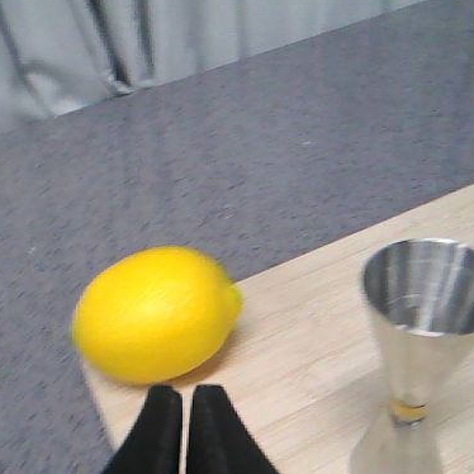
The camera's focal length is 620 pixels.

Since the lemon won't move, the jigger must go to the left in the image to meet it.
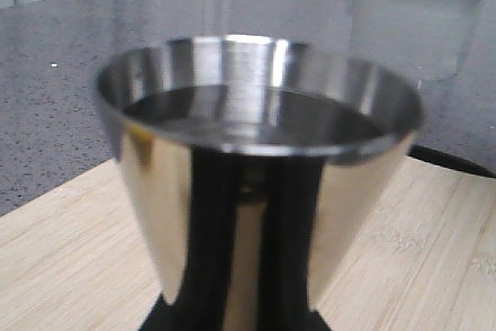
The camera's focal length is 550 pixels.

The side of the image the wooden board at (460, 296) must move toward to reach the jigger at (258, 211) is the left.
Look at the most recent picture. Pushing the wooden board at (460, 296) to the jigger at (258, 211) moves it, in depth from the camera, closer
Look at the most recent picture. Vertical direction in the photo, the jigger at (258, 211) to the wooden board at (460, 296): down.
